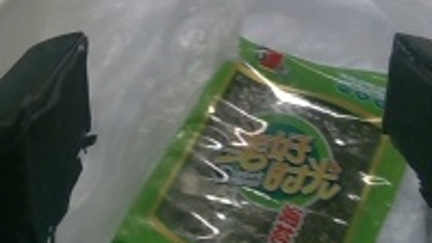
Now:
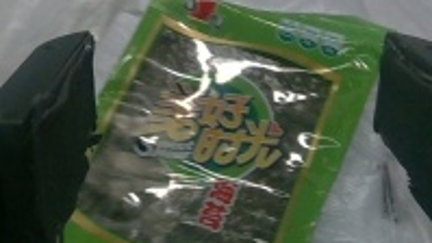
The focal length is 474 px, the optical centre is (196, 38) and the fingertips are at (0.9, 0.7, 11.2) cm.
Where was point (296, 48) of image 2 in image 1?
[353, 100]
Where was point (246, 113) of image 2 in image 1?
[309, 152]
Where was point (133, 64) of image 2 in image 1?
[211, 102]
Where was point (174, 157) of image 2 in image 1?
[247, 184]
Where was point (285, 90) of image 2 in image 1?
[342, 134]
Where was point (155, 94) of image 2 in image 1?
[230, 130]
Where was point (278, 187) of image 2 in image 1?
[338, 216]
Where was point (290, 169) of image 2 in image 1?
[348, 202]
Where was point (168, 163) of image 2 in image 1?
[241, 189]
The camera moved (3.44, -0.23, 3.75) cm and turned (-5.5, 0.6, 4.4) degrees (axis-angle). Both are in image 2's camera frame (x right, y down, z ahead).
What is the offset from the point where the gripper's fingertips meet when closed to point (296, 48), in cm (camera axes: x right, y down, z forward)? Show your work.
In image 1: (353, 100)
Lens distortion: small
Without the rotation = (353, 100) rotated by (5.5, -0.6, -4.4) degrees = (349, 42)
Parallax in x = 349 - 296 = 53 px
Pixels from centre = 349 - 196 = 153 px
Depth = (focal length * move right - pixels from centre * move ahead) / parallax = (474 * 3.44 - 153 * 3.75) / 53 = (1630.56 - 573.75) / 53 = 1056.81 / 53 = 19.9 cm
Right of the camera = (x - centre x) * depth / focal length = (296 - 196) * 19.9 / 474 = 4.2 cm
Down from the camera = (y - centre y) * depth / focal length = (48 - 38) * 19.9 / 474 = 0.4 cm
Offset = (right, down, depth) - fingertips = (4.2, 0.4, 19.9) - (0.9, 0.7, 11.2) = (3.3, -0.3, 8.7) cm
Between the fingers? no
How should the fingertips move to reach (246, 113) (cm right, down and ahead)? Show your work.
In image 1: (309, 152)
Lens distortion: small
Without the rotation = (309, 152) rotated by (5.5, -0.6, -4.4) degrees = (308, 96)
Parallax in x = 308 - 246 = 62 px
Pixels from centre = 308 - 196 = 112 px
Depth = (focal length * move right - pixels from centre * move ahead) / parallax = (474 * 3.44 - 112 * 3.75) / 62 = (1630.56 - 420) / 62 = 1210.56 / 62 = 19.5 cm
Right of the camera = (x - centre x) * depth / focal length = (246 - 196) * 19.5 / 474 = 2.1 cm
Down from the camera = (y - centre y) * depth / focal length = (113 - 38) * 19.5 / 474 = 3.1 cm
Offset = (right, down, depth) - fingertips = (2.1, 3.1, 19.5) - (0.9, 0.7, 11.2) = (1.2, 2.4, 8.3) cm
Between the fingers? no
